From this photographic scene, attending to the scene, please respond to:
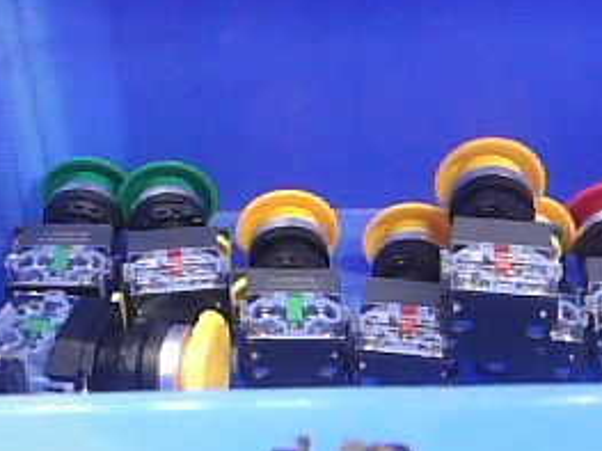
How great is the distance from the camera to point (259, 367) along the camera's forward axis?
0.353 m

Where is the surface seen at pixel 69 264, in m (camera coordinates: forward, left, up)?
(0.386, 0.079, -0.013)

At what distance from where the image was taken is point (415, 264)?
380 millimetres

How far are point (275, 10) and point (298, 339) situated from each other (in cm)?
13.2

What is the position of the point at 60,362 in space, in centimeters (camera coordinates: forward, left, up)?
(34.7, 7.4, -4.2)

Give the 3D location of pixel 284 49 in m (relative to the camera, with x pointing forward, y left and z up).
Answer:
(0.423, 0.006, 0.065)

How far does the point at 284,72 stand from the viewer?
42.8cm

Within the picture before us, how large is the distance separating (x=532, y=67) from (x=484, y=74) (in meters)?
0.018

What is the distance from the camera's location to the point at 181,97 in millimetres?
433

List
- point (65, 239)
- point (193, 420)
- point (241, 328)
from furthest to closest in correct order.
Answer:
point (65, 239)
point (241, 328)
point (193, 420)

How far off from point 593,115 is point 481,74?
48 mm

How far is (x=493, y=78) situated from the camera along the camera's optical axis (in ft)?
1.407

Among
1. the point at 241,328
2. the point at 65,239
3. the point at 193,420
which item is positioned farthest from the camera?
the point at 65,239

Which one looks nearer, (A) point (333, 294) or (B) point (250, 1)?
(A) point (333, 294)

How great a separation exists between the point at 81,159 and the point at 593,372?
8.05 inches

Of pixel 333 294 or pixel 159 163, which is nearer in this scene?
pixel 333 294

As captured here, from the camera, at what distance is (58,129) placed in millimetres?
436

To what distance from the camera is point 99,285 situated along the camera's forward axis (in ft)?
1.238

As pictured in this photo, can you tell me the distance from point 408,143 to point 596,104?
73 millimetres

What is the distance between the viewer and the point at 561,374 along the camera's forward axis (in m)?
0.360

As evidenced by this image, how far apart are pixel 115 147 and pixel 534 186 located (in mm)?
162

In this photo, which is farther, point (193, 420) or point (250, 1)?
point (250, 1)

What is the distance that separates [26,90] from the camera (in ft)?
1.386
